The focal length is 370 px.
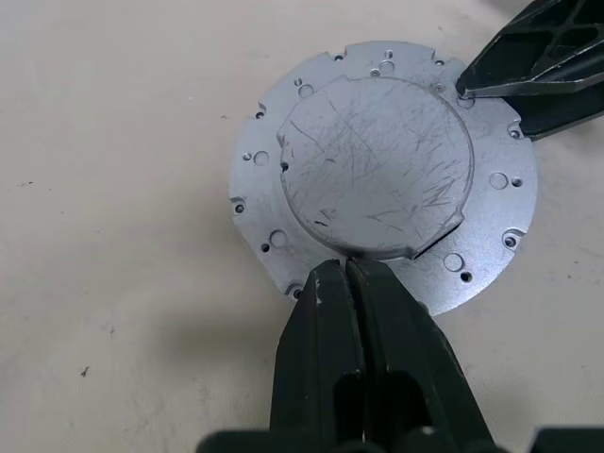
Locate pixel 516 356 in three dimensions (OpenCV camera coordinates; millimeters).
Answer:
(71, 42, 121)

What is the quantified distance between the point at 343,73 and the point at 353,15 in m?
0.065

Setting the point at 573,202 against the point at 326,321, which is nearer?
the point at 326,321

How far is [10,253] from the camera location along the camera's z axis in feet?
0.381

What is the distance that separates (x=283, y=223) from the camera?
0.366ft

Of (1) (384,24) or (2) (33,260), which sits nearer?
(2) (33,260)

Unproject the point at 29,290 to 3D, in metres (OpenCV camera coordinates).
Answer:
(-0.084, 0.019, 0.113)

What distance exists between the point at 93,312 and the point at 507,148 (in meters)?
0.139

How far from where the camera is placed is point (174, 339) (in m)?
0.113

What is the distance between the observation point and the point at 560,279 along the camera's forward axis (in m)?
0.131

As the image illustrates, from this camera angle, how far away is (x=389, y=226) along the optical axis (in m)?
0.107

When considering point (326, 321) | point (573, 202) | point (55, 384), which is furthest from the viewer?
point (573, 202)

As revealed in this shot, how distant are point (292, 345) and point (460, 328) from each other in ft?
0.261

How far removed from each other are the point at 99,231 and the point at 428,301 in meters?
0.106

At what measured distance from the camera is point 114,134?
5.31 inches

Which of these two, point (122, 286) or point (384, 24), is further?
point (384, 24)

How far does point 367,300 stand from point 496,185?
6.8cm

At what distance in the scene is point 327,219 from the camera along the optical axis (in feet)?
0.354

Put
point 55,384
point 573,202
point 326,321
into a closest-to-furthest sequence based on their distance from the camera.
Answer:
point 326,321
point 55,384
point 573,202

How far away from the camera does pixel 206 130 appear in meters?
0.140

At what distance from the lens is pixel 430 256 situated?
107 millimetres

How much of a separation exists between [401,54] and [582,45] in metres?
0.053

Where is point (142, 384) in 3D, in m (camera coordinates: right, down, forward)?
(-0.046, 0.045, 0.107)
